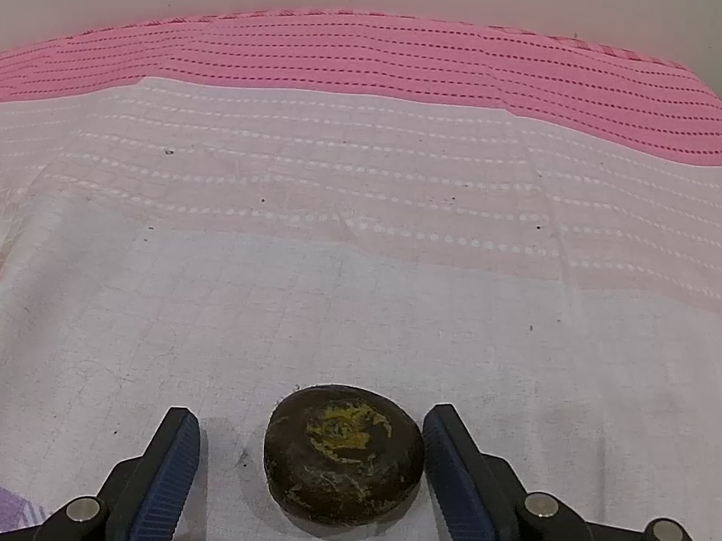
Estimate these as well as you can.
Q: Am I right that the dark fruit at [344, 455] is wider than 20 mm?
A: yes
Q: Tell me the distance from the viewpoint to the dark fruit at [344, 455]. Answer in mm. Tell me briefly.
A: Looking through the camera, the dark fruit at [344, 455] is about 95 mm away.
